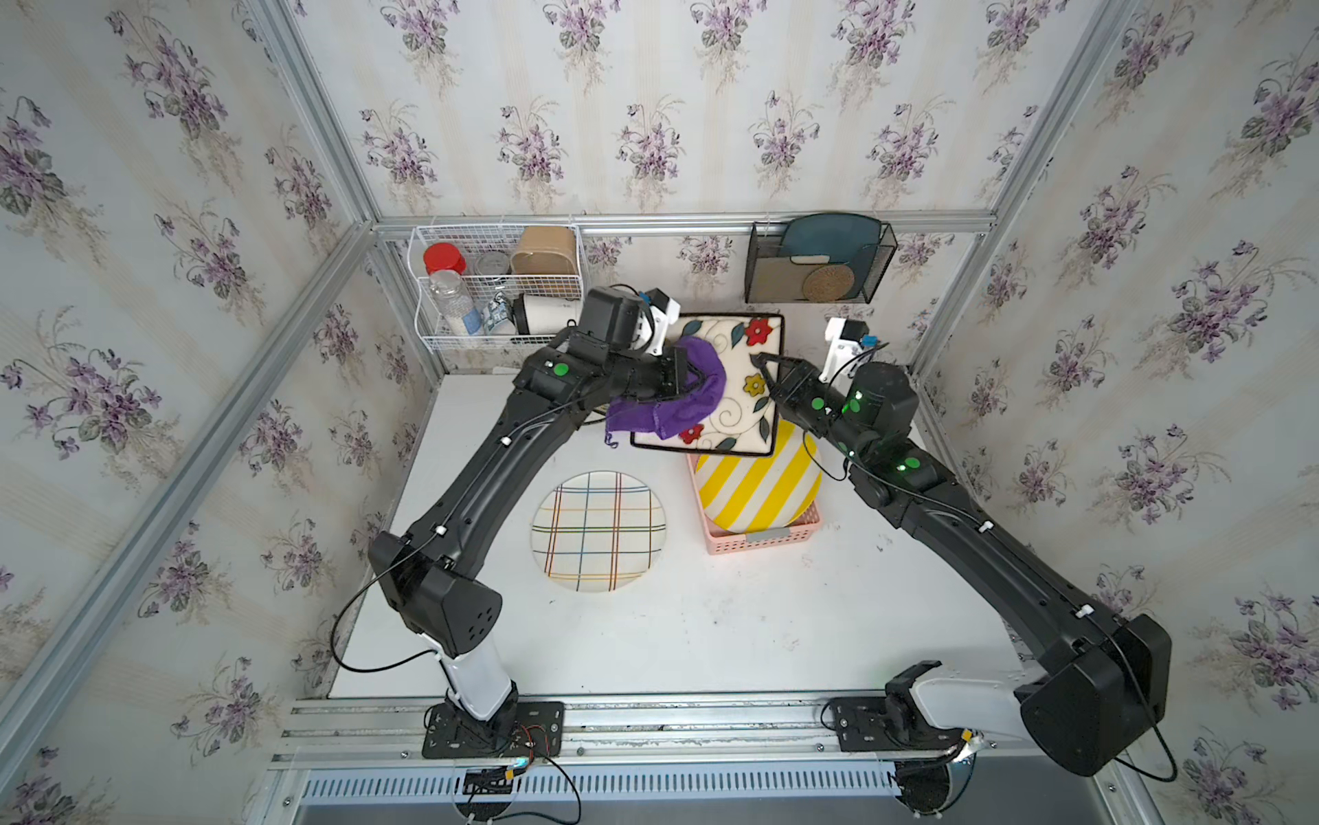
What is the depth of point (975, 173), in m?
0.923
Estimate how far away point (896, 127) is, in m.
0.869
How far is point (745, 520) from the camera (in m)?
0.945
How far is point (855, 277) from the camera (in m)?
0.985
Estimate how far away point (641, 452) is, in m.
0.730
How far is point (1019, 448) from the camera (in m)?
0.938
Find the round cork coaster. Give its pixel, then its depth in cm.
(825, 282), 98.7 cm
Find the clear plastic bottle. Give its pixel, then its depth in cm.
(445, 285), 86.8 cm
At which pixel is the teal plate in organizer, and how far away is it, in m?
(852, 240), 0.973 m
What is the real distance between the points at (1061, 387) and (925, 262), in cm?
36.5
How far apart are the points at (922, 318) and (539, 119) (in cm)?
92.2
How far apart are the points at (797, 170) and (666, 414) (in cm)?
55.6
